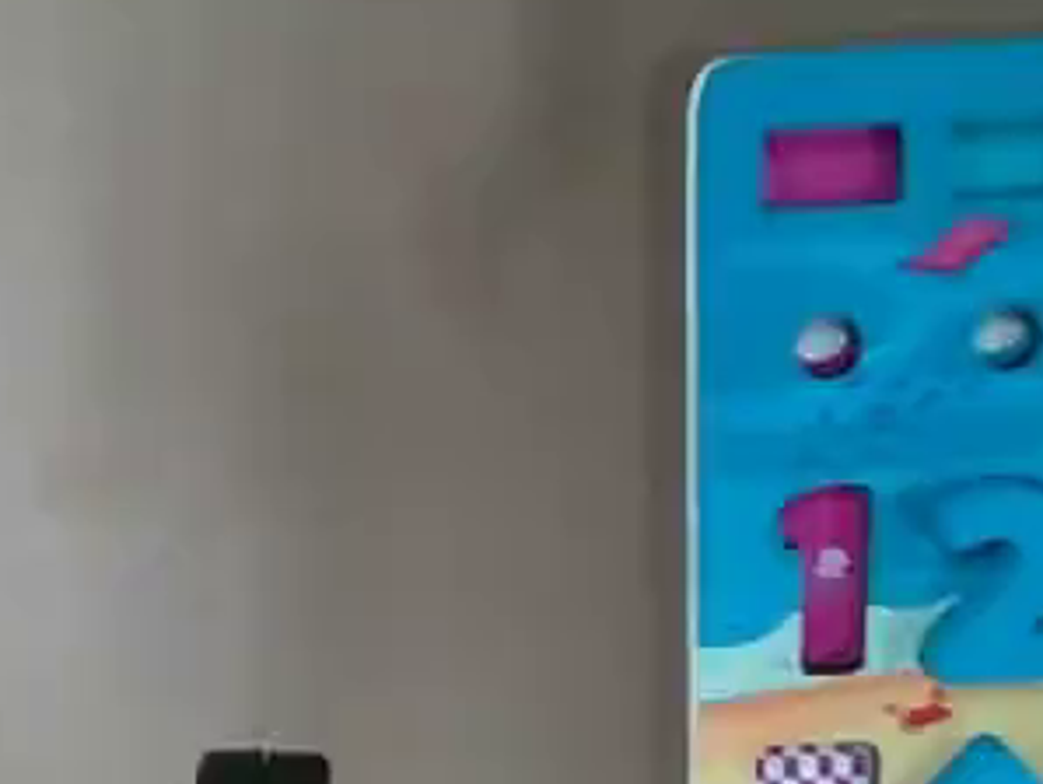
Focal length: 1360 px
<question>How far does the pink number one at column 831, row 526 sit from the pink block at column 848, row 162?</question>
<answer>0.067 m</answer>
